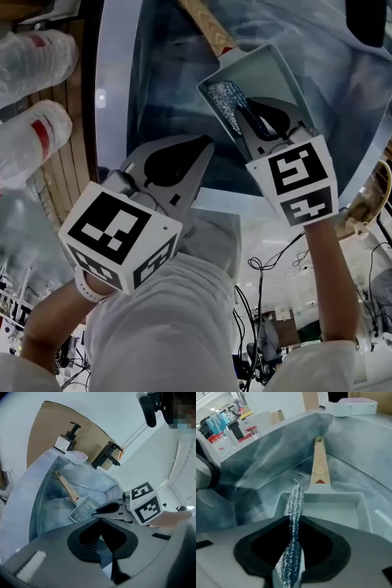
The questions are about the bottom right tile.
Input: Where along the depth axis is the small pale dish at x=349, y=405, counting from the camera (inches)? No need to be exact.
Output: 4 inches
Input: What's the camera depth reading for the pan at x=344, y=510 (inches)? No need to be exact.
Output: 7 inches
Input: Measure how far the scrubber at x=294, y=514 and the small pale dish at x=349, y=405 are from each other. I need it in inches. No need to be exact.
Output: 9 inches
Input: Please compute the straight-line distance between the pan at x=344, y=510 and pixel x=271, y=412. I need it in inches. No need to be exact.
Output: 39 inches
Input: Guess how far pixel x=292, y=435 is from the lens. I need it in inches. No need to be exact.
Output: 8 inches
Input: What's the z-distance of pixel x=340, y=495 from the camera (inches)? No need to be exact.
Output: 6 inches
